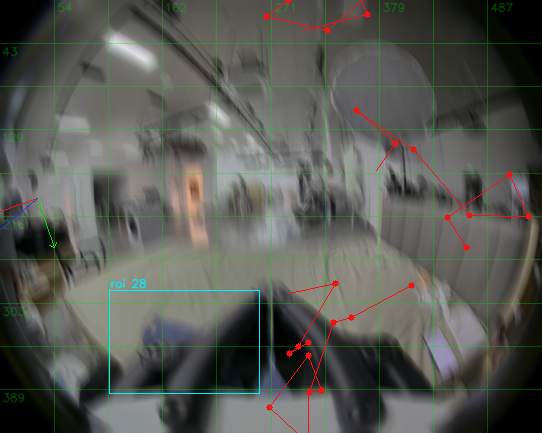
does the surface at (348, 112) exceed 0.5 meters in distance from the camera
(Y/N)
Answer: Y
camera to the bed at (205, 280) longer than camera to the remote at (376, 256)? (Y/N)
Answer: N
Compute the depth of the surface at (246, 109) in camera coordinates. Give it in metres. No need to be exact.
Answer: Looks like 6.65 meters.
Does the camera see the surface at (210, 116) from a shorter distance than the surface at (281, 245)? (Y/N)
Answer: N
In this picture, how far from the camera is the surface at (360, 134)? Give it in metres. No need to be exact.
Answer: Somewhere near 1.11 meters.
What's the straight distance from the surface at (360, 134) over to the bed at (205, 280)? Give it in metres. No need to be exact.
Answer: Estimated: 1.54 meters.
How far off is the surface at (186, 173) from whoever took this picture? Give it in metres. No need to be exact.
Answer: Depth: 7.21 meters.
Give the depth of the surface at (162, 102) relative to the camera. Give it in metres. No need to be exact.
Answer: Maybe 4.58 meters.
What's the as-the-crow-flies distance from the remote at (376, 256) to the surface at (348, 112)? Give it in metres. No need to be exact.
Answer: I get 1.11 meters.
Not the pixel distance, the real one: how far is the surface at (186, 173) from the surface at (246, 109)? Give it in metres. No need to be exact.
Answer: About 4.37 meters, straight-line.
